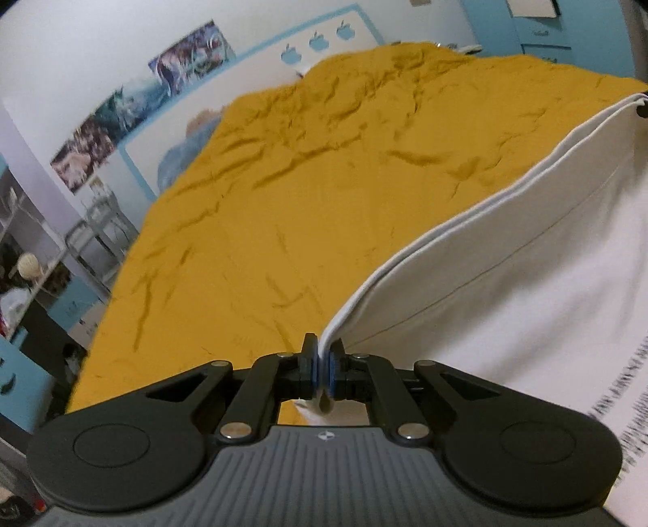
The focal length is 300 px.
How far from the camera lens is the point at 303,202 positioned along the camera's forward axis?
493mm

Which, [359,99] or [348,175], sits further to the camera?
[359,99]

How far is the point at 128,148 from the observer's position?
1.301m

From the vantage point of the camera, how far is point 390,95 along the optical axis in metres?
0.699

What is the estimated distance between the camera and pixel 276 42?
123.8cm

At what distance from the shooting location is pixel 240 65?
4.131 feet

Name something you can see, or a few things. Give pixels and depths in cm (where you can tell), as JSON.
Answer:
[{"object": "white garment", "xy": [527, 292], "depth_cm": 16.7}, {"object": "mustard-yellow cover", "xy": [308, 195], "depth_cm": 50.9}, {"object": "rack", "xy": [45, 260]}]

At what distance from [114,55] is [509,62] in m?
1.845

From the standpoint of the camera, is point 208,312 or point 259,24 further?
point 259,24

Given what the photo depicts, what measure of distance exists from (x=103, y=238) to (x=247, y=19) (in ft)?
4.564

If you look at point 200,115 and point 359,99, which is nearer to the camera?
point 359,99

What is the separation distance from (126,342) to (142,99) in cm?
146.2

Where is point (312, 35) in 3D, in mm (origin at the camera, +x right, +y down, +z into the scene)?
(-71, -1250, 1253)

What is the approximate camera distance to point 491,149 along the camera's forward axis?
33.9 cm

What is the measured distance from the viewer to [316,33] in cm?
125.1

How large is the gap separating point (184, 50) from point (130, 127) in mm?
517

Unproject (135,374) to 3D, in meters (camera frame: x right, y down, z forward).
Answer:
(-0.269, 0.147, 0.348)

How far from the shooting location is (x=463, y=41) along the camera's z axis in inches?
57.04
